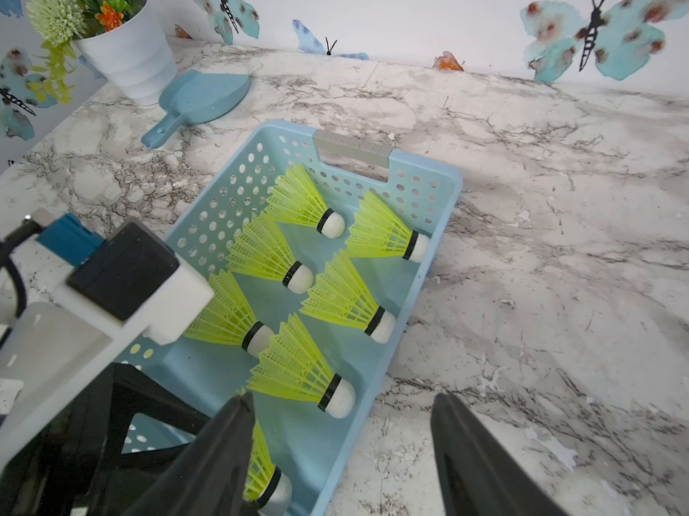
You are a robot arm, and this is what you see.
Looking at this image, is the white flower pot at column 130, row 53 placed to the right or the left of the shuttlecock at column 293, row 375? Answer in JSON.
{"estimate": "left"}
Is the white flower pot at column 130, row 53 too big across to fit between gripper fingers set to 0.07 meters? Answer in JSON.
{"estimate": true}
The white flower pot at column 130, row 53 stays put; to reach it, must the shuttlecock at column 293, row 375 move farther from the camera or closer to it? Answer in JSON.
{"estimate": "farther"}
In the image, should the shuttlecock at column 293, row 375 move up or down to reach the white flower pot at column 130, row 53? Answer in JSON.
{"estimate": "up"}
Relative to where the blue scoop at column 194, row 103 is, is the shuttlecock at column 293, row 375 farther from the lens or closer to it? Answer in JSON.
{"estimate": "closer"}
Compared to the blue scoop at column 194, row 103, which way vertically is the shuttlecock at column 293, row 375 in the image, down or up? Answer in JSON.
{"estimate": "down"}
